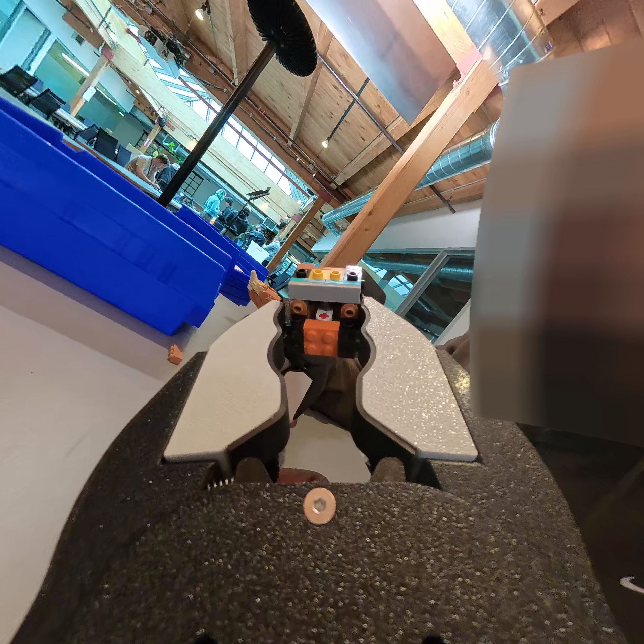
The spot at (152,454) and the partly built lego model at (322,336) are 2.9 in apart.
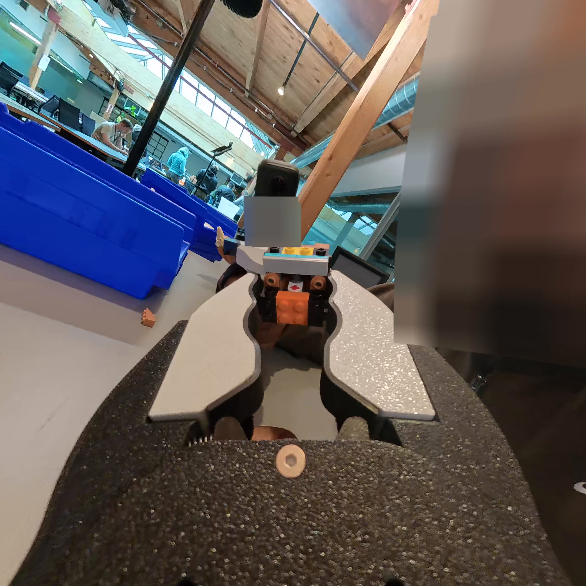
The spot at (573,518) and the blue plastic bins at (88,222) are 18.6 in apart.
